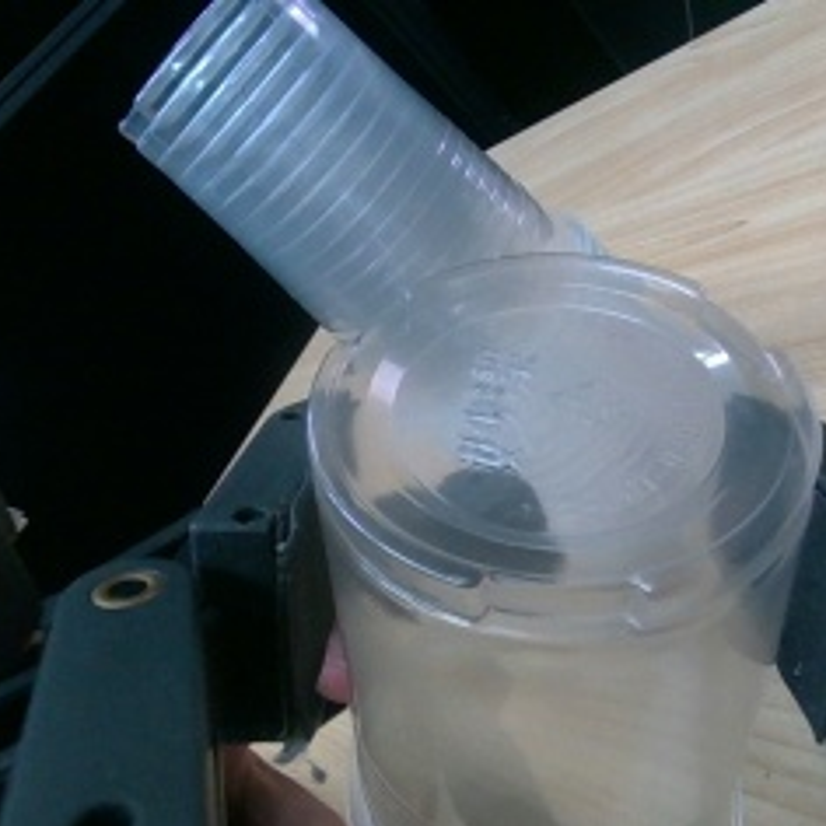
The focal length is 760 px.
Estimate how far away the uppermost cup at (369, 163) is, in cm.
16.7
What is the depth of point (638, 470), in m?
0.078
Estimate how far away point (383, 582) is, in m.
0.072
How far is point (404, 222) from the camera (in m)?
0.160
